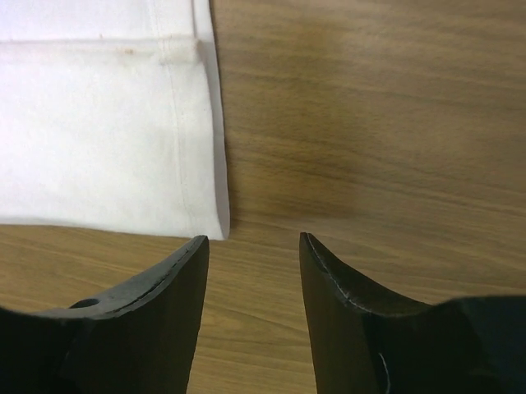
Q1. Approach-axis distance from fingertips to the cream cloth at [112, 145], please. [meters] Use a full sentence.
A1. In the gripper's forward direction, the gap from the tips to the cream cloth at [112, 145] measures 0.054 meters.

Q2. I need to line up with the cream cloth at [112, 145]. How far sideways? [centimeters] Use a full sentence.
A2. The lateral shift required before the jaws line up with the cream cloth at [112, 145] is 7.7 centimeters to the left.

